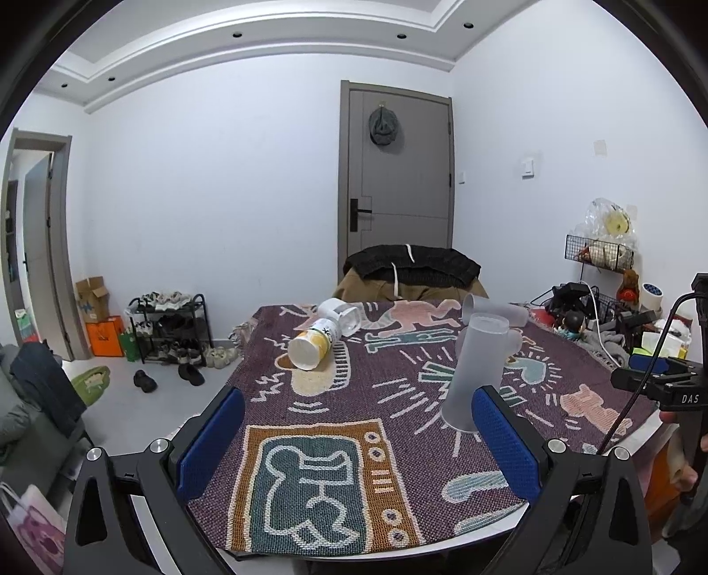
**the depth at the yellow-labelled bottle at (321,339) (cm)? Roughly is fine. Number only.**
49

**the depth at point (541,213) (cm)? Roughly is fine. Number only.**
106

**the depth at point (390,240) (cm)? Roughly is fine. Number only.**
197

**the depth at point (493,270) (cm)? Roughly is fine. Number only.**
153

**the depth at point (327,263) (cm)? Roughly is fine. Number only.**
195

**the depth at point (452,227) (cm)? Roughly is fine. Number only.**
201

